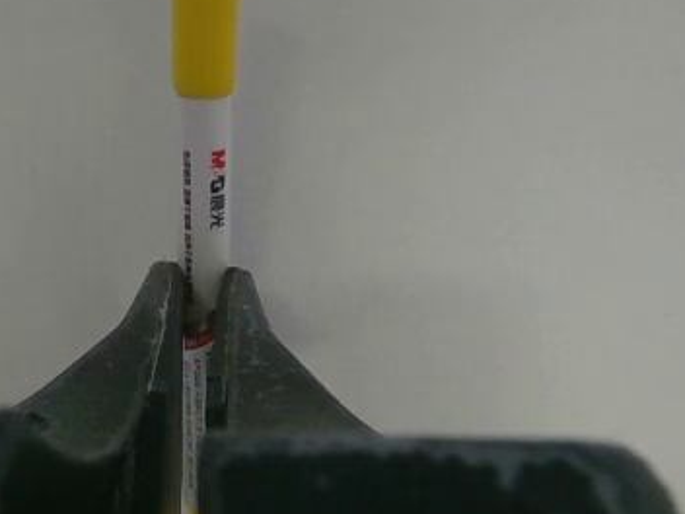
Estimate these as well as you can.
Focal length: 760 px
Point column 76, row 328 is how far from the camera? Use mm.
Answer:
107 mm
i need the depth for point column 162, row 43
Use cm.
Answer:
17.6 cm
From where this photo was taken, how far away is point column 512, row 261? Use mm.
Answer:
219 mm
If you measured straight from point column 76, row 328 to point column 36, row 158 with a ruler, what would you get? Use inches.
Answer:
2.9 in
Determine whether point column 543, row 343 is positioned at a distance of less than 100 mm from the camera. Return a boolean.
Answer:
false
